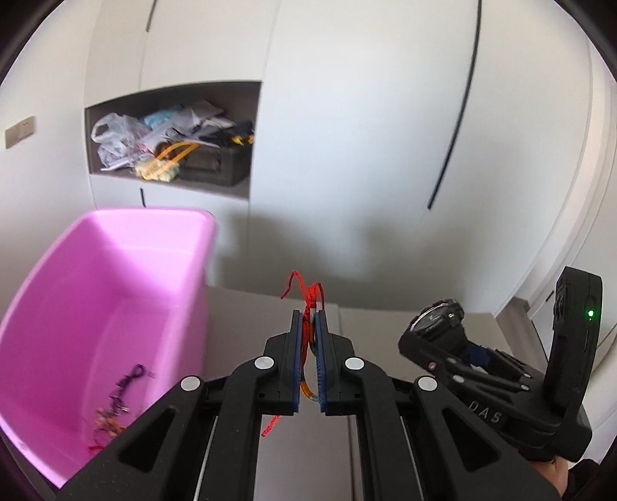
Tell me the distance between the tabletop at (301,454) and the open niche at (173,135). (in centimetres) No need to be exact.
About 105 centimetres
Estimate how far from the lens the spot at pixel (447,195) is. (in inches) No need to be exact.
About 22 inches
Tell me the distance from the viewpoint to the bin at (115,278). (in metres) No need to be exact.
About 0.31 metres
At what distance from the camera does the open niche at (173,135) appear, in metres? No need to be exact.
About 0.74 metres
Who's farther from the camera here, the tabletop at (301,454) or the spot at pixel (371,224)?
The spot at pixel (371,224)
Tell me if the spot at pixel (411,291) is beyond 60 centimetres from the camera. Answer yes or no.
Yes
